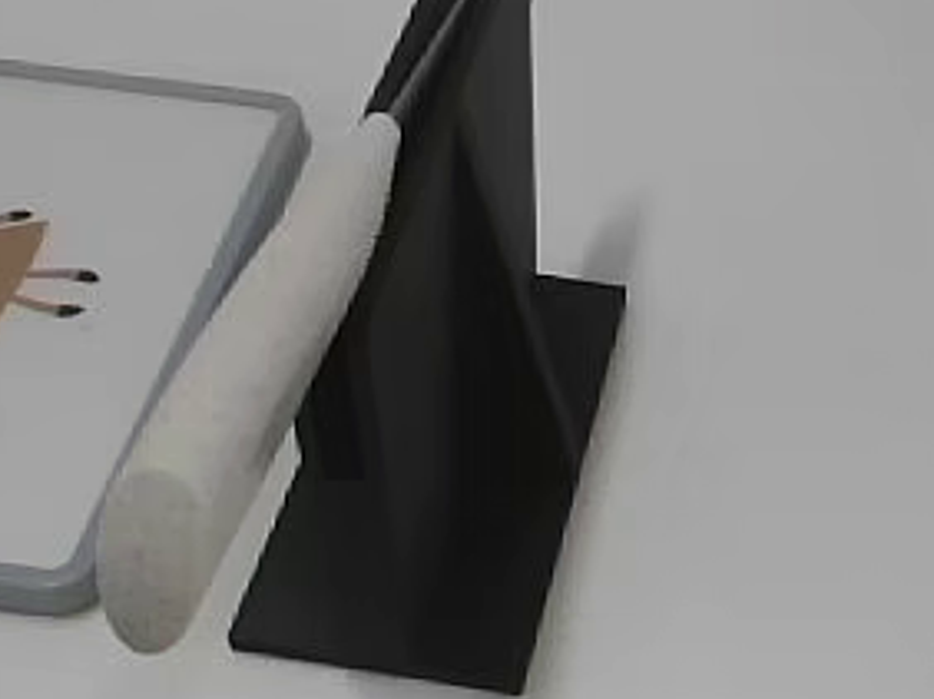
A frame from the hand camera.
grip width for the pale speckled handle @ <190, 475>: 2.0cm
